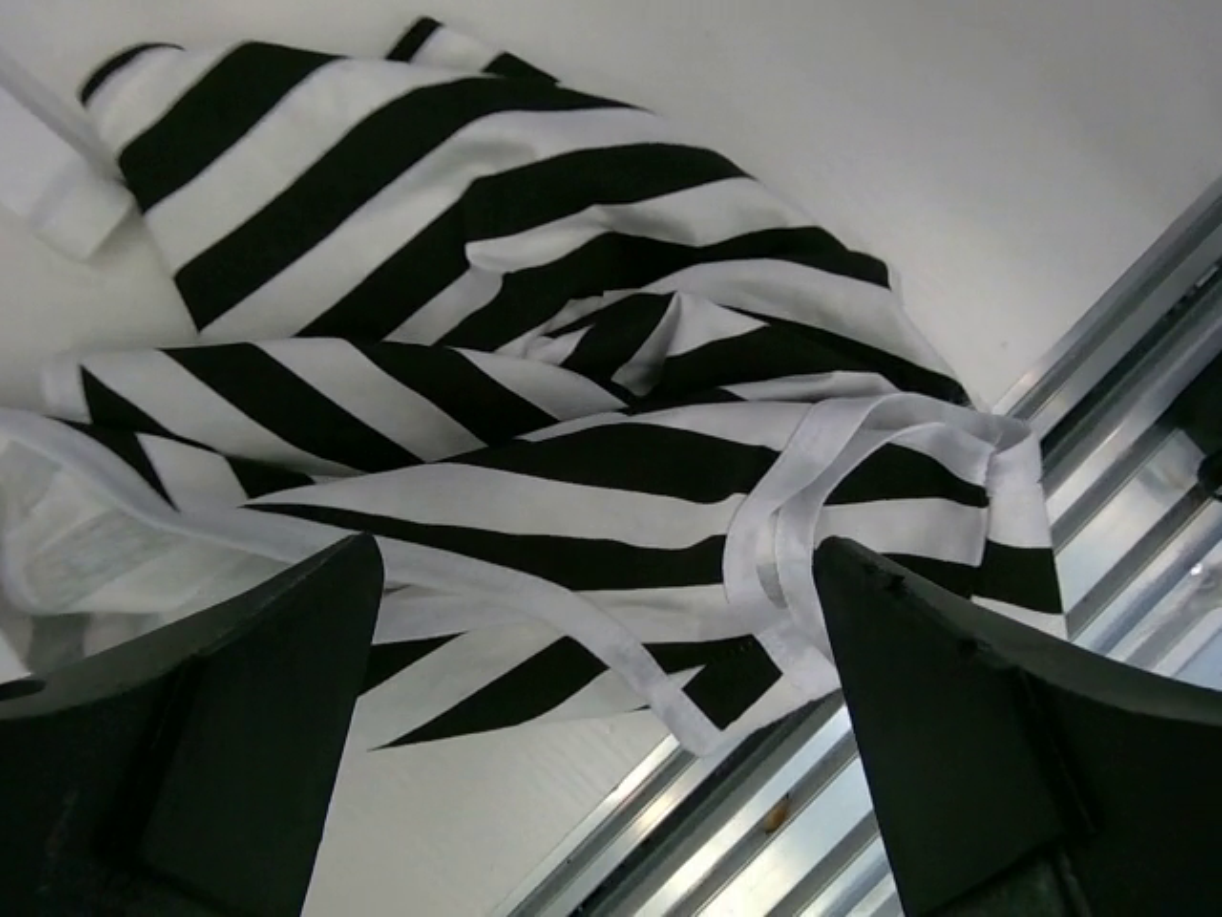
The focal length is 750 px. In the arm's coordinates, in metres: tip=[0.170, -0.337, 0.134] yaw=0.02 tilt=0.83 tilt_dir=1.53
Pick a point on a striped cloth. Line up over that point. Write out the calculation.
Striped cloth: pixel (520, 339)
Where the gripper would land: (589, 524)
Gap right in the picture: about -0.021 m
Gap up in the picture: about 0.055 m
Picture right, in the arm's axes = (cos(yaw), sin(yaw)) = (cos(0.02), sin(0.02)) = (1.000, 0.020)
Picture up, in the arm's axes = (-sin(yaw), cos(yaw)) = (-0.020, 1.000)
Move = gap right * picture right + gap up * picture up = -0.021 * (1.000, 0.020) + 0.055 * (-0.020, 1.000) = (-0.022, 0.055) m
Goal = tip + move = (0.170, -0.337) + (-0.022, 0.055) = (0.148, -0.282) m
Length of the move = sqrt((-0.022)^2 + 0.055^2) = 0.059 m
Lined up to begin with (within 0.02 m)? 0.059 >= 0.02, so no
